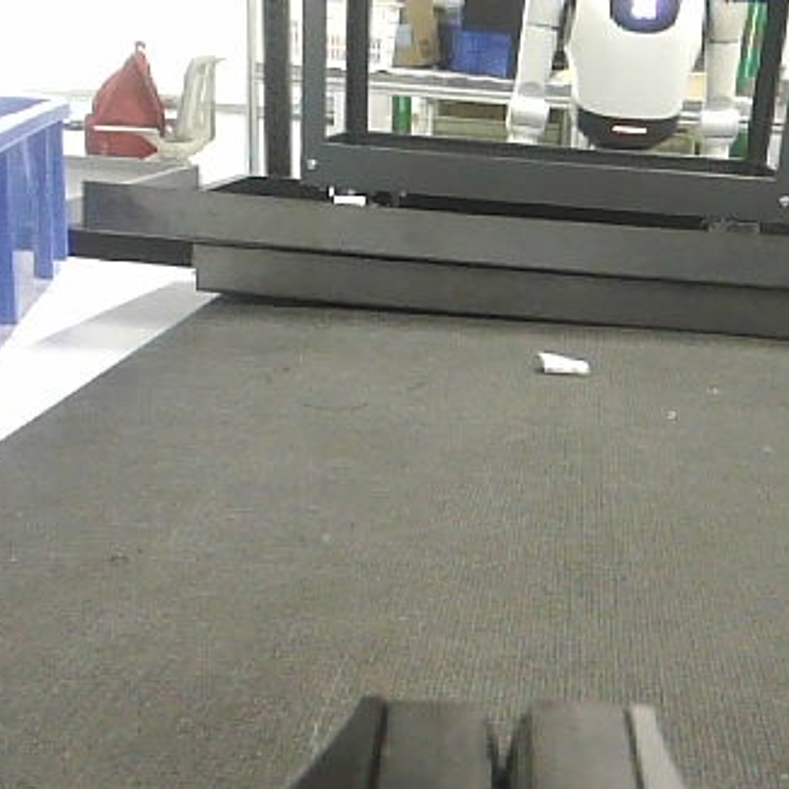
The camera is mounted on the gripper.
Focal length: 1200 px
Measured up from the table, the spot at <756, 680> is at 0 millimetres.
